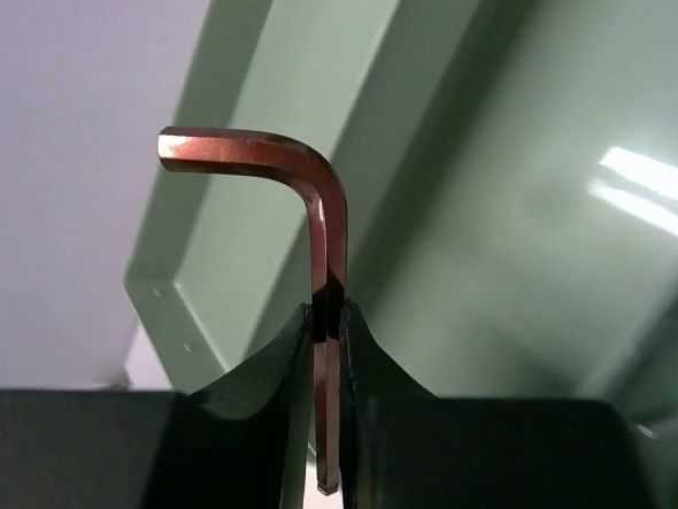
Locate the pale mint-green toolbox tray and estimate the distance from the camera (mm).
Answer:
(475, 209), 247 mm

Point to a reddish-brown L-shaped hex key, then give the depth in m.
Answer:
[326, 209], 0.122 m

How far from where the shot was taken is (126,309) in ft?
2.83

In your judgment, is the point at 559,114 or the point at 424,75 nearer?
the point at 424,75

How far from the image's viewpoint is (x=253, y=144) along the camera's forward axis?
113mm

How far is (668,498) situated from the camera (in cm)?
27.2

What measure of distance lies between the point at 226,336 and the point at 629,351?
23.2 cm

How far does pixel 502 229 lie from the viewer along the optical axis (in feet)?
0.77

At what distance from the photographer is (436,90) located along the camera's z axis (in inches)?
8.18

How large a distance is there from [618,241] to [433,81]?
11.0 centimetres

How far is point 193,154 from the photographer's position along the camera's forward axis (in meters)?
0.11

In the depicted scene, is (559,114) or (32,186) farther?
(32,186)

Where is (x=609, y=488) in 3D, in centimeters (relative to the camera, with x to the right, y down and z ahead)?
(1.8, 1.6, 2.9)

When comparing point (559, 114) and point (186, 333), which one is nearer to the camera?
point (559, 114)

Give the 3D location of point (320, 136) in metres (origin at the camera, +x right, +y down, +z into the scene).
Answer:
(-0.011, -0.066, 0.253)

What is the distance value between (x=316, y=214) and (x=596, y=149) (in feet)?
0.51

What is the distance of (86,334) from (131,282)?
23.48 inches

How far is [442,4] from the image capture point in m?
0.18

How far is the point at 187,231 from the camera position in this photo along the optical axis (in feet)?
1.16
